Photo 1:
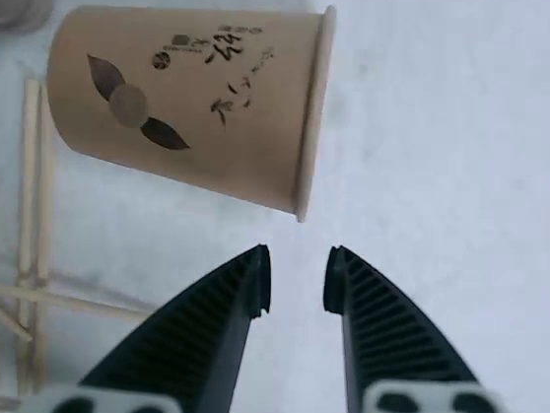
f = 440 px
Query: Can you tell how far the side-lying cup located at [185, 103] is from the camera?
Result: It's 127 mm away.
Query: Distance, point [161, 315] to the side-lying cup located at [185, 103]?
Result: My estimate is 59 mm.
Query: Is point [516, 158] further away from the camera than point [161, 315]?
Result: yes
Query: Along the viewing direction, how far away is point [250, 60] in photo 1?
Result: I'd estimate 120 mm.
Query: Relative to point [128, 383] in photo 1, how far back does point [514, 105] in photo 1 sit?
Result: About 105 mm further away.
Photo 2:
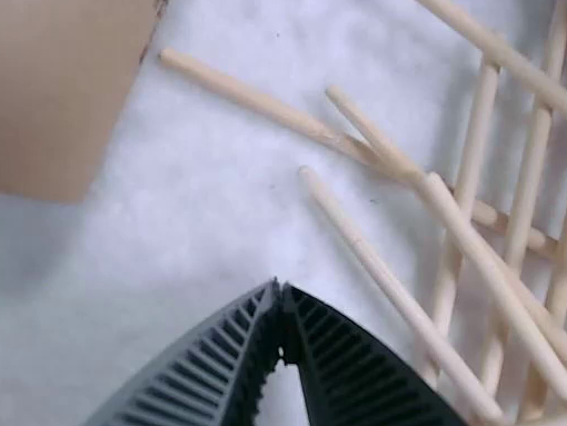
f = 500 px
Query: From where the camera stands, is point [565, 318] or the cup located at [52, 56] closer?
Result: the cup located at [52, 56]
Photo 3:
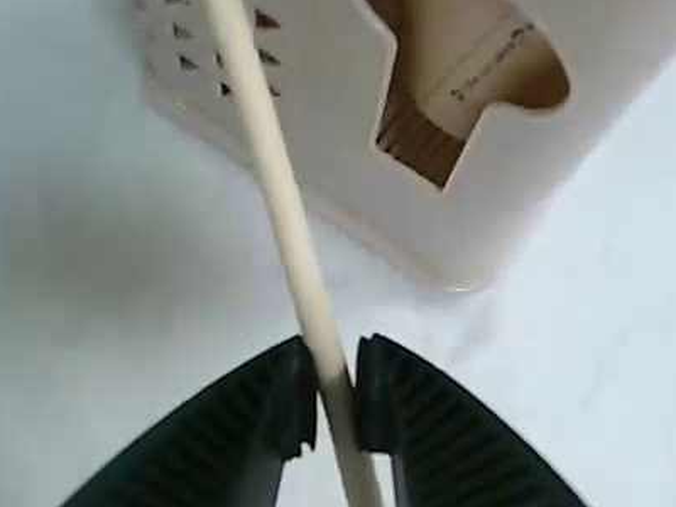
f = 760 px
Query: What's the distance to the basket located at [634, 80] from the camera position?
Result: 134 mm.
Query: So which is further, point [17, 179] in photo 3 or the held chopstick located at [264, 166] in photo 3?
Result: Point [17, 179] in photo 3, by depth.
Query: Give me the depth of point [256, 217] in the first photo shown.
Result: Roughly 217 mm.
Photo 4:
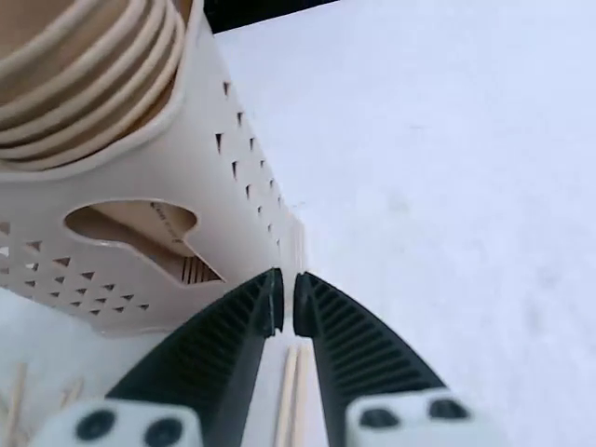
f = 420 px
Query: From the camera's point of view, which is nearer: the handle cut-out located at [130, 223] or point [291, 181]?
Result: The handle cut-out located at [130, 223], by the look of it.
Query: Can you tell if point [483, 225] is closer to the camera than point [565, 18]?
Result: yes
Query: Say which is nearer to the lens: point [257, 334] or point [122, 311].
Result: Should be point [257, 334].
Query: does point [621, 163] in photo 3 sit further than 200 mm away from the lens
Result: yes
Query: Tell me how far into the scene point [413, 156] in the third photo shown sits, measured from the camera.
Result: Roughly 195 mm from the viewpoint.
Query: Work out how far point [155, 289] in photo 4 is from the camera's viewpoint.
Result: Estimated at 211 mm.
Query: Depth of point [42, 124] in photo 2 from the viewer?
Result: Its depth is about 111 mm.
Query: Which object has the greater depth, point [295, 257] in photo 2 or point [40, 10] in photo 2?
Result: Point [295, 257] in photo 2 is the farther one.
